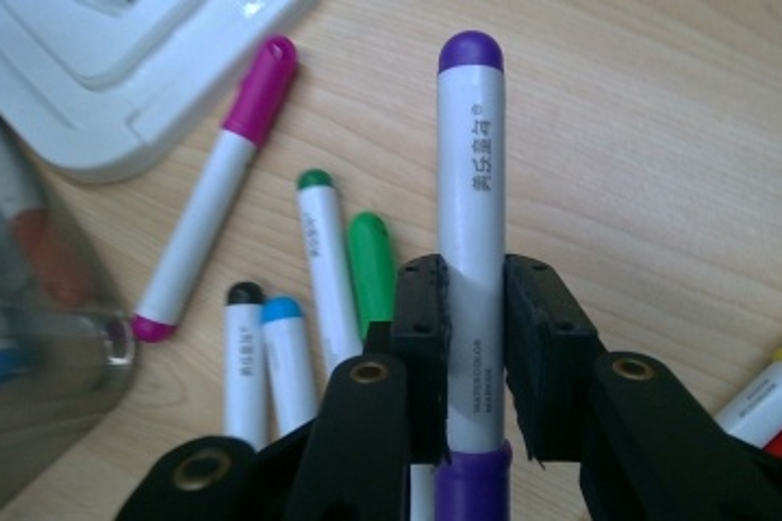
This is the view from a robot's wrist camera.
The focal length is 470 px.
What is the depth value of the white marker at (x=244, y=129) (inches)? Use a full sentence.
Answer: Looking through the camera, the white marker at (x=244, y=129) is about 7.6 in away.
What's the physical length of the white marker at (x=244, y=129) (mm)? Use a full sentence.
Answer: The longest measurement of the white marker at (x=244, y=129) is around 135 mm.
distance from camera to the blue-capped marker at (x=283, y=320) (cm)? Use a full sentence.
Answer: The blue-capped marker at (x=283, y=320) lies at roughly 17.5 cm from the camera.
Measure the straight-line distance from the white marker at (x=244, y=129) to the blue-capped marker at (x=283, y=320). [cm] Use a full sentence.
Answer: As the crow flies, the white marker at (x=244, y=129) to the blue-capped marker at (x=283, y=320) is 8.1 cm.
